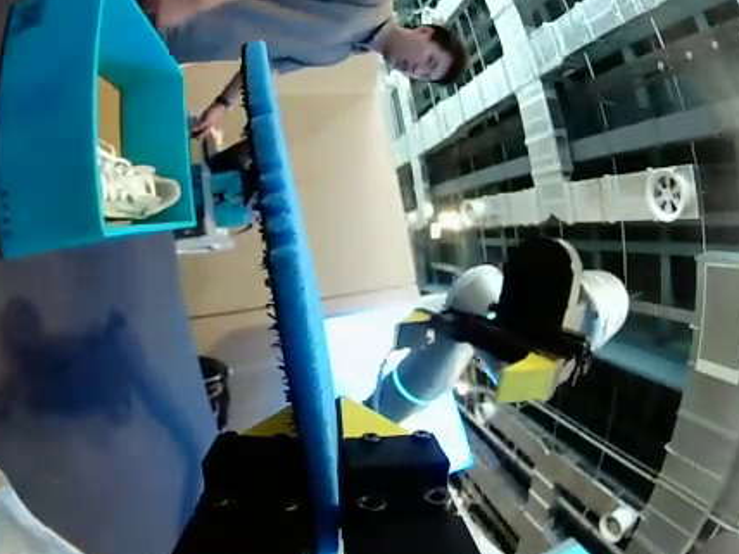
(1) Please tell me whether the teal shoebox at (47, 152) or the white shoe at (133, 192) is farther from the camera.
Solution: the white shoe
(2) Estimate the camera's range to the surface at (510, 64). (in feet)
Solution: 14.9 feet
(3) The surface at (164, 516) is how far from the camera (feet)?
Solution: 1.5 feet
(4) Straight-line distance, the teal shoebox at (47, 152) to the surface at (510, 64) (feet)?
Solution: 19.1 feet
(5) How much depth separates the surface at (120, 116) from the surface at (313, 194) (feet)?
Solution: 6.2 feet
